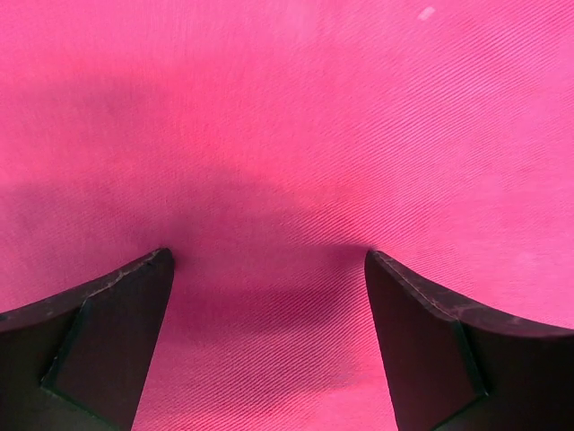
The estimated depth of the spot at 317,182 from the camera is 15.1 centimeters.
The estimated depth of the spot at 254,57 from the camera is 14.4 centimeters.
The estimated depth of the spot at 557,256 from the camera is 16.1 centimeters.
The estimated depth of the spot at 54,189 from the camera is 14.8 centimeters.
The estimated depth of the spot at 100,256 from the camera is 15.3 centimeters.
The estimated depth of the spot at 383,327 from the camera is 12.4 centimeters.
